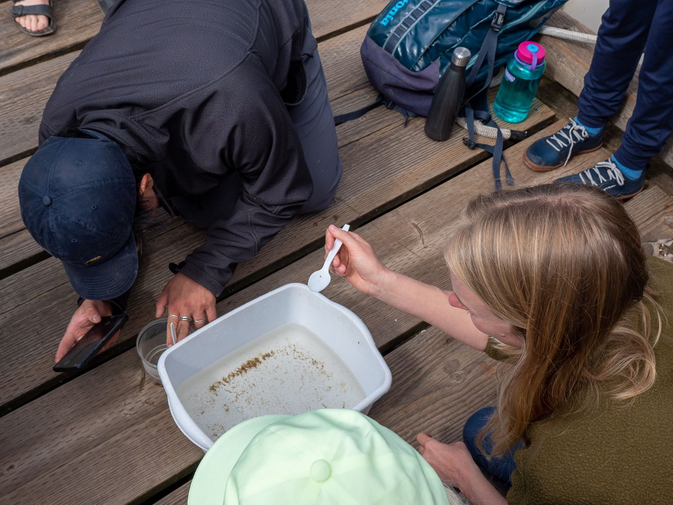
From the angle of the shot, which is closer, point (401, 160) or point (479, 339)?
point (479, 339)

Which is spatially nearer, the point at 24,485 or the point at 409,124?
the point at 24,485

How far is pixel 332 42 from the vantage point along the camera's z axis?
6.69 feet

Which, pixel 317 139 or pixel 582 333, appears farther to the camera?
pixel 317 139

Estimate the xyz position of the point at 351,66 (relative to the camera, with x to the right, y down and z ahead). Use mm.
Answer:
(45, -580, 1989)

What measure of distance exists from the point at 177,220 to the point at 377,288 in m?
0.62

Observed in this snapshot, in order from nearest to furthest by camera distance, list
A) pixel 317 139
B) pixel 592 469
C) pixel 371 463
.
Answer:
pixel 371 463
pixel 592 469
pixel 317 139

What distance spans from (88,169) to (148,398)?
1.72ft

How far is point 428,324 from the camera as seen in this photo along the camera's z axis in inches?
58.2

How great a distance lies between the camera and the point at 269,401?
1.36 metres

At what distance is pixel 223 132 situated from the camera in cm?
117

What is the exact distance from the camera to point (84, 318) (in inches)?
52.5

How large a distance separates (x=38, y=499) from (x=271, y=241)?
75 centimetres

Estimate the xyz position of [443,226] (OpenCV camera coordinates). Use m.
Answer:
(0.28, -0.07, 1.65)

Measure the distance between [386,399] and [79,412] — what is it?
2.09 feet

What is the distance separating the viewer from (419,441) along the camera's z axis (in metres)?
1.24

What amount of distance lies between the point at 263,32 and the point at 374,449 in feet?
2.97

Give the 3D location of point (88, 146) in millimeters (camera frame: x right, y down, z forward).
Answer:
(-416, -177, 1060)

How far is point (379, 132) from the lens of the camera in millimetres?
1847

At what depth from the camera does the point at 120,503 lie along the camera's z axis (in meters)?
1.20

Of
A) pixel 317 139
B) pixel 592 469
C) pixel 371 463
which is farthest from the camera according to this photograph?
pixel 317 139

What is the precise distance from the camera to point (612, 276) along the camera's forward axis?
82cm

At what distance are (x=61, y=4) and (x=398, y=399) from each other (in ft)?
5.53
